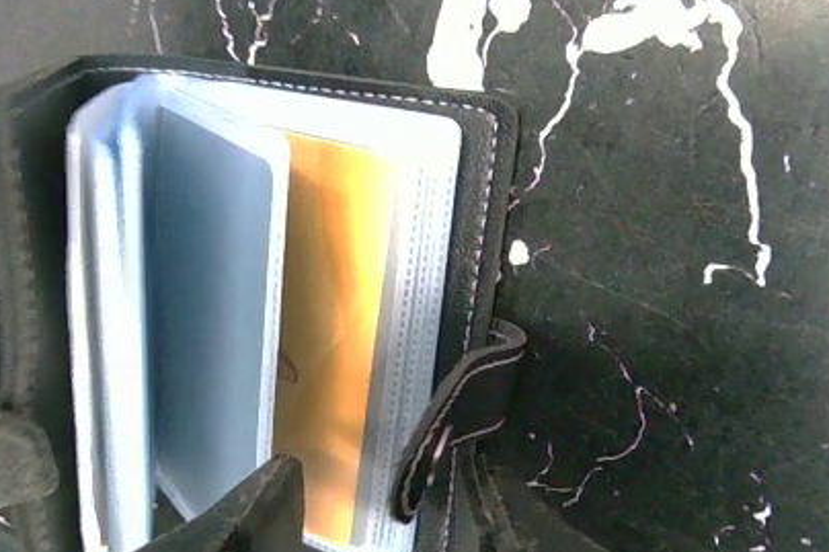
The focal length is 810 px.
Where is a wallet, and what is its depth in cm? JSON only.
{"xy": [154, 179], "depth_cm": 15.1}
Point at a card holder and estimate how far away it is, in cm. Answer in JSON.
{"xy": [477, 353], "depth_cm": 15.2}
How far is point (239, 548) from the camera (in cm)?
9.7
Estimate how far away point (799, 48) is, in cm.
12.3
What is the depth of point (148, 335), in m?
0.155
